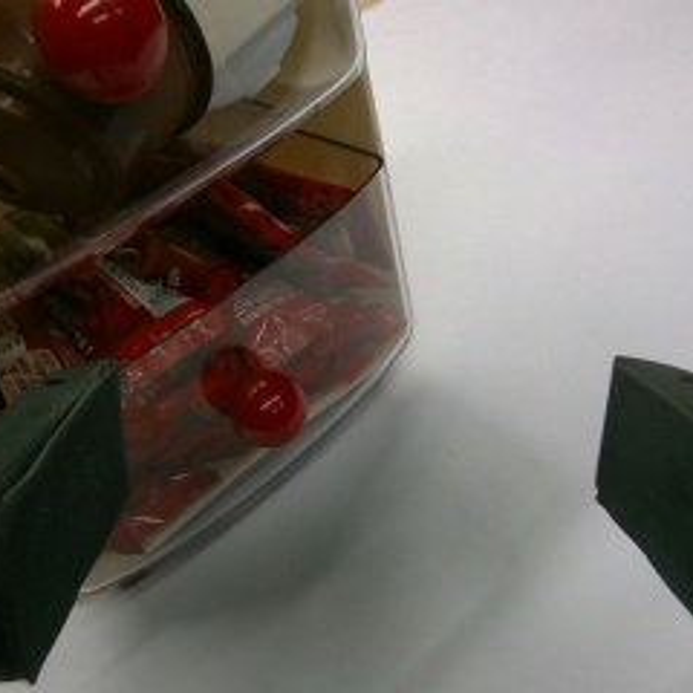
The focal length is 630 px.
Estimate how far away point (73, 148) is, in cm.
10.1
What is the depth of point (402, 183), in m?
0.299
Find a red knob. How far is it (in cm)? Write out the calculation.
Location: (99, 36)
Endpoints: (41, 51), (166, 51)
Size in the image = 166 - 41 = 125 px
Physical size ≈ 1.6 cm
Distance = focal length * physical size / size in the image = 630 * 1.6 / 125 = 8.1 cm
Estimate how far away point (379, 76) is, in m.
0.395
